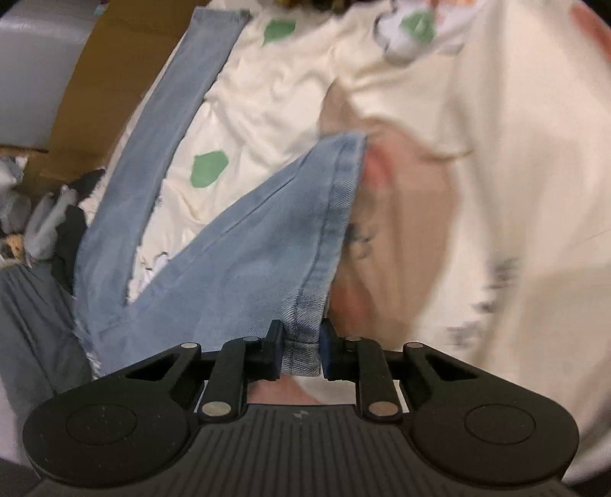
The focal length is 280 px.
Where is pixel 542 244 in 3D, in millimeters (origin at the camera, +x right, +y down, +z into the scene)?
(157, -14, 139)

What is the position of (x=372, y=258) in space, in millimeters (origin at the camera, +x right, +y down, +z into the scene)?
(52, -6, 205)

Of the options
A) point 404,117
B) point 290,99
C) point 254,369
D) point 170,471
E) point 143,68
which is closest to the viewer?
point 170,471

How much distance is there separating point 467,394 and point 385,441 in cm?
2.7

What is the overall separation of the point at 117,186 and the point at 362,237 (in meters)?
0.582

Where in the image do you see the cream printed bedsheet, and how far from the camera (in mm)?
(496,172), 150 mm

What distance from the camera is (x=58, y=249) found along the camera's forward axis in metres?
0.660

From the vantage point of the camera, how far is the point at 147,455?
4.1 centimetres

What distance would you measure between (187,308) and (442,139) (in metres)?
0.326

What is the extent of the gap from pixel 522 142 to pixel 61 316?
1.081 m

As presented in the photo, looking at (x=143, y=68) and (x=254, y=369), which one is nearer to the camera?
(x=254, y=369)

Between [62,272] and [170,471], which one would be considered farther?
[62,272]

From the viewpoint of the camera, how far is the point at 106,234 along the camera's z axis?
56.7cm

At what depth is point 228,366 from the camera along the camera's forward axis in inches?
3.17

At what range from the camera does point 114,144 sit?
27.72 inches

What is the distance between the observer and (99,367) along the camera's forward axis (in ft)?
2.233

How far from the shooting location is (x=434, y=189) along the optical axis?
0.181m

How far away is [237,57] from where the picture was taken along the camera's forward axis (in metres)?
0.313
